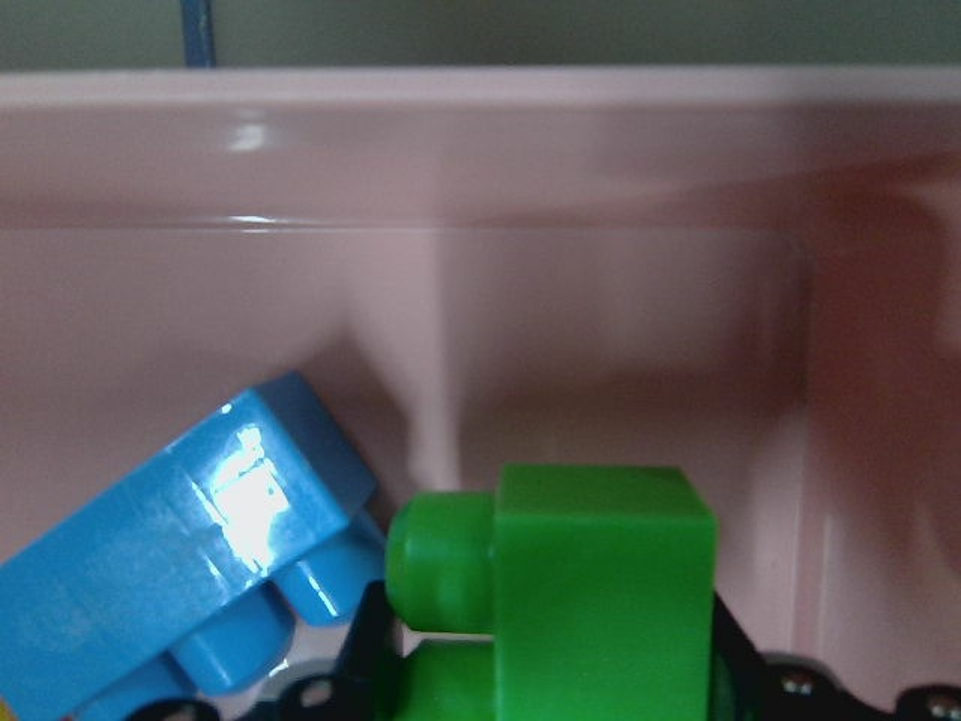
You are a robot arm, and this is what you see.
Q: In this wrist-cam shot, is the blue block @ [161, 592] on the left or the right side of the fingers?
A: left
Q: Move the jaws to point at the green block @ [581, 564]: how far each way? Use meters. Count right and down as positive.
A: [+0.005, -0.027]
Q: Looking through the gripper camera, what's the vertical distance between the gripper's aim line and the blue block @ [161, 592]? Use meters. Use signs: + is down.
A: -0.008
